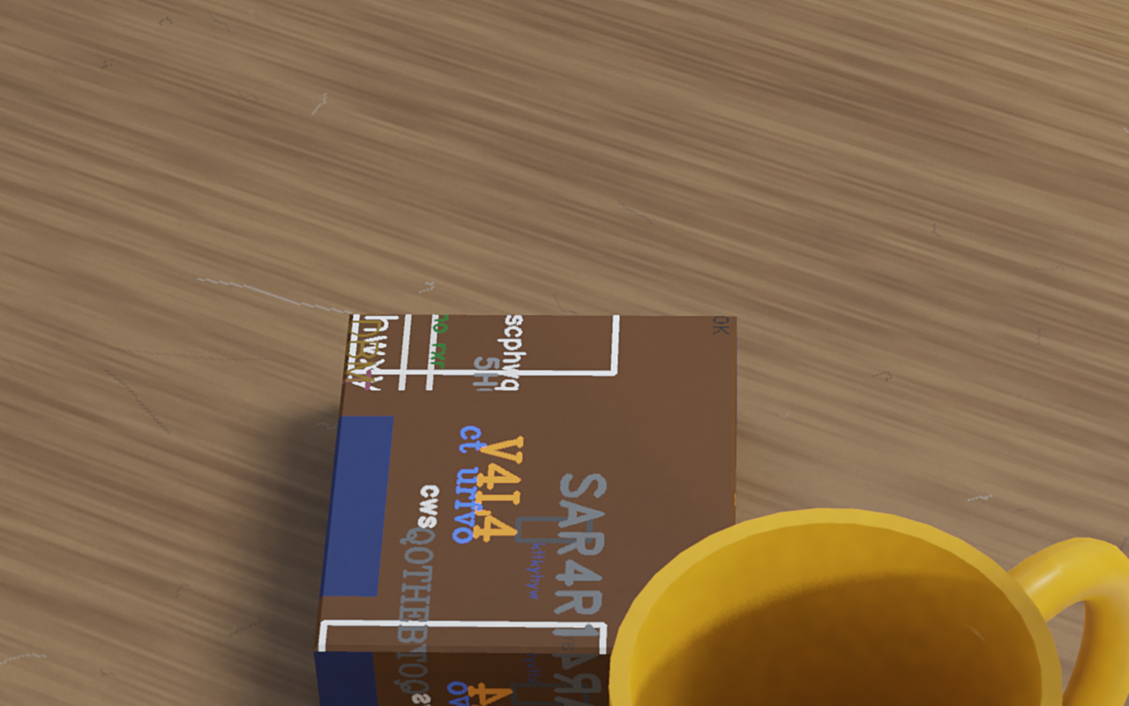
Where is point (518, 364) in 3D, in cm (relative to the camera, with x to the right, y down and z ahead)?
(-0.9, 0.2, 72.4)

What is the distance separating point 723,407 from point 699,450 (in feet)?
0.04

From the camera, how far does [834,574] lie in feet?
2.01

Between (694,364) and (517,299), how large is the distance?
0.06 meters

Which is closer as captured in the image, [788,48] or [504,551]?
[504,551]

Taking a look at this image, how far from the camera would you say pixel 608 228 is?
784 mm

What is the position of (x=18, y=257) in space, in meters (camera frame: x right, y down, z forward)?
(-0.110, -0.019, 0.784)

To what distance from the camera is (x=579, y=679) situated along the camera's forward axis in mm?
682

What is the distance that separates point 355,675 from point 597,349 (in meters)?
0.08

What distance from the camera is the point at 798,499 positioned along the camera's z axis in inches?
28.83

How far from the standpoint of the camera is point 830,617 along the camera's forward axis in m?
0.62

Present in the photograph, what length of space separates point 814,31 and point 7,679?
23.1 centimetres

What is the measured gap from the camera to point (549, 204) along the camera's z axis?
2.591ft

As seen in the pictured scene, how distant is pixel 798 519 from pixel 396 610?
0.345ft

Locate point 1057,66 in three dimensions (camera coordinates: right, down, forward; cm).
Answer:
(10.3, -6.0, 81.3)

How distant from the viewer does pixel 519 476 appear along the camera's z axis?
0.70 m

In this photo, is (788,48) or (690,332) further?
(788,48)

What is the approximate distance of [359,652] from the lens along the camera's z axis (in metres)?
0.68

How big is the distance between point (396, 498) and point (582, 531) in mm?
35

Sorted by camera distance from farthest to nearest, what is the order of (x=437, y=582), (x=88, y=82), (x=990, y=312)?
(x=88, y=82) > (x=990, y=312) > (x=437, y=582)

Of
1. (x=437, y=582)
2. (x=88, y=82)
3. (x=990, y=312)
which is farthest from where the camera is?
(x=88, y=82)

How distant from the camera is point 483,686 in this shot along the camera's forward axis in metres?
0.68

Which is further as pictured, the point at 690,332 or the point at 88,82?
the point at 88,82
